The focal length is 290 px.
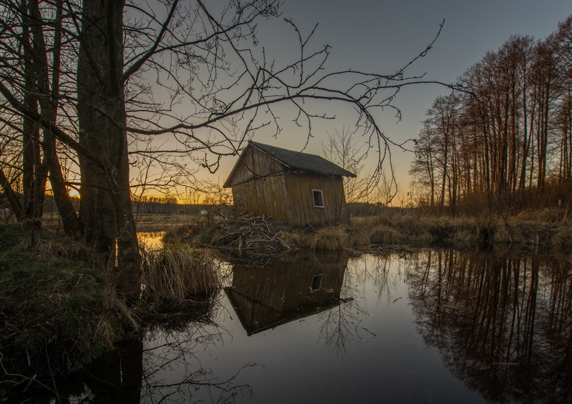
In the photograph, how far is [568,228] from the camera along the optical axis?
1285 centimetres

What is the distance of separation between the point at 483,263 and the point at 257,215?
11.1 metres

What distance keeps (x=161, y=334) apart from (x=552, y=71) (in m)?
24.6

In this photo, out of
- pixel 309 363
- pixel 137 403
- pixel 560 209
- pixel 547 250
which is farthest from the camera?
pixel 560 209

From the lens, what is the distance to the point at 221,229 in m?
14.2

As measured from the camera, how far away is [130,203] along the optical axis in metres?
4.27

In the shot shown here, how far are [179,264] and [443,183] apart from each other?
73.6 ft

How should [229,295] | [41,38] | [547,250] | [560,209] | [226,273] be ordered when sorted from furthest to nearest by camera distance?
[560,209], [547,250], [226,273], [229,295], [41,38]

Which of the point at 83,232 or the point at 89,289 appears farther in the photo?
the point at 83,232

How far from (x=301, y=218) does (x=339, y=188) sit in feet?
13.7

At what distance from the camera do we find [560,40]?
1688 centimetres

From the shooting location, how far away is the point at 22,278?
3.36 metres

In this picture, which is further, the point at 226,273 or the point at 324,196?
the point at 324,196

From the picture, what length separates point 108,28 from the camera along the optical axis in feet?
8.11

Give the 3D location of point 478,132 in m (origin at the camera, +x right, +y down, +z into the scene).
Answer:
(13.06, -4.67, 19.67)

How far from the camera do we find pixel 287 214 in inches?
623

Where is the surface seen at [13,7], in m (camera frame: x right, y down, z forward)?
(-2.32, -1.65, 2.46)

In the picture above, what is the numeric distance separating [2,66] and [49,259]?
2.50 meters

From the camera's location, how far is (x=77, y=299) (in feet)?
11.0

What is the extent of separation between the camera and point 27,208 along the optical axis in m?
5.27

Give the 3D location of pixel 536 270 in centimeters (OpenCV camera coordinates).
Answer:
(694, 189, 805)

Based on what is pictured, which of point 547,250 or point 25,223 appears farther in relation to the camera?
point 547,250

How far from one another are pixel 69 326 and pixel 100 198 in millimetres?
2141
